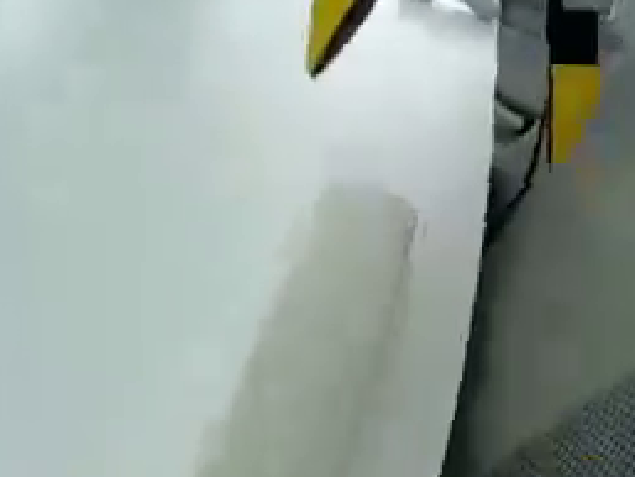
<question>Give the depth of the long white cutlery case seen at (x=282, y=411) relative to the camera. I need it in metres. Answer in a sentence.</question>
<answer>From the lens, the long white cutlery case seen at (x=282, y=411) is about 0.231 metres away.</answer>
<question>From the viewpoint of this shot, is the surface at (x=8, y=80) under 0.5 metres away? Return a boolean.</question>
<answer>True</answer>
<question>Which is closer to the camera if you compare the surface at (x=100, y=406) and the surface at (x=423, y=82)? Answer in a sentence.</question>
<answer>For the surface at (x=100, y=406) versus the surface at (x=423, y=82), closer to the camera is the surface at (x=100, y=406).</answer>
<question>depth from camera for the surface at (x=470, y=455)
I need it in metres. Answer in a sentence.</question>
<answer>Measured from the camera, the surface at (x=470, y=455) is 0.255 metres away.</answer>
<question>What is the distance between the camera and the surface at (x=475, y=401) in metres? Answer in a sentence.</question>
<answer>The distance from the camera to the surface at (x=475, y=401) comes out to 0.278 metres.</answer>
